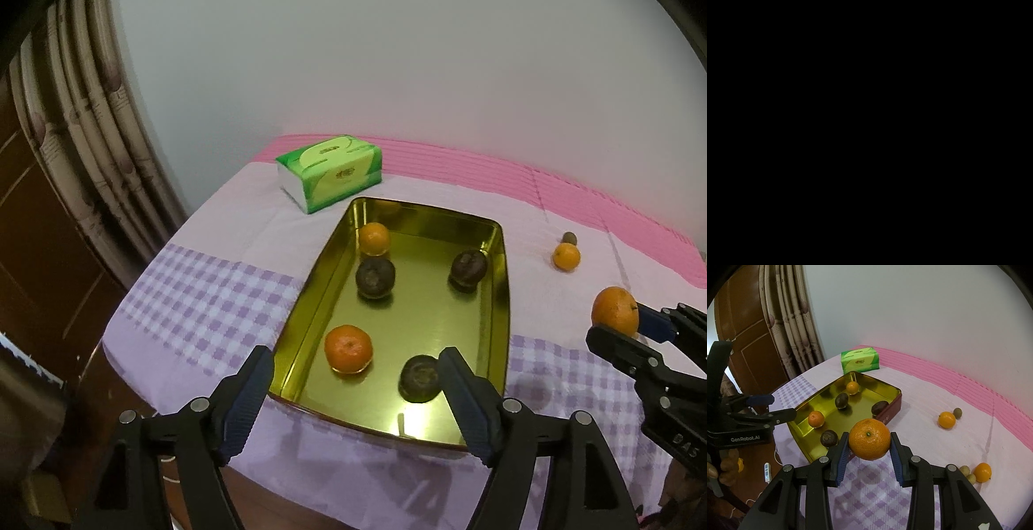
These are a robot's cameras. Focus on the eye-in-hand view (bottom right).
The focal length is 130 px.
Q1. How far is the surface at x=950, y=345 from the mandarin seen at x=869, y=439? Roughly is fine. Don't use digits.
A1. Four hundred fifty-five millimetres.

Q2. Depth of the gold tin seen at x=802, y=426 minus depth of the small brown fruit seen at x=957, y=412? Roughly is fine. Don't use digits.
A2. Fifty millimetres.

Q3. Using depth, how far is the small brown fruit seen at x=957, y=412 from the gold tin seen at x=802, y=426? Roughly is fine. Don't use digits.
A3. Three hundred eighty-two millimetres.

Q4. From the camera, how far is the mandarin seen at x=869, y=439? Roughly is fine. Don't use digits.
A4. Ninety-nine millimetres.

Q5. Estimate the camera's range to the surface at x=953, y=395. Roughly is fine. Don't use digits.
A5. Three hundred three millimetres.

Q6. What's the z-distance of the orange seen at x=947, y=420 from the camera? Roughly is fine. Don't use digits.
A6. Two hundred twenty-two millimetres.

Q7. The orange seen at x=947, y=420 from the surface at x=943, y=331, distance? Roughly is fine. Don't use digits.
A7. Three hundred thirty-one millimetres.

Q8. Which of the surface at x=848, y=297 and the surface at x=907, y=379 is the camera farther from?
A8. The surface at x=848, y=297.

